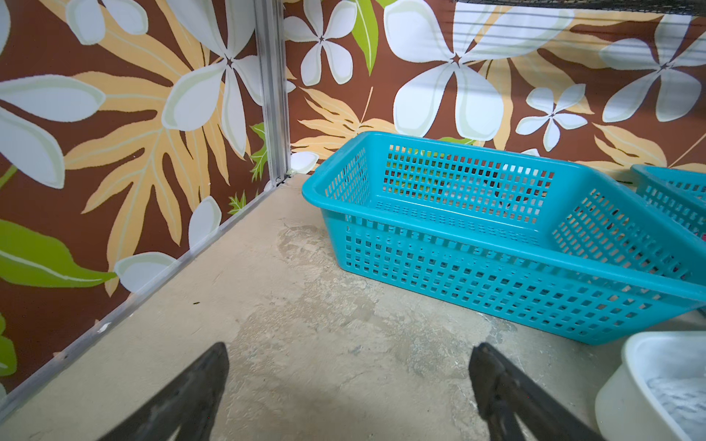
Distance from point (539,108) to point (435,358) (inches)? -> 15.9 inches
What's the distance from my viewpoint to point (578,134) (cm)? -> 40.3 centimetres
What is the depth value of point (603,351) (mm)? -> 239 millimetres
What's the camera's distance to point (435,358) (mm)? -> 222 millimetres
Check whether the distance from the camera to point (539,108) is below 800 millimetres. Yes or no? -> yes
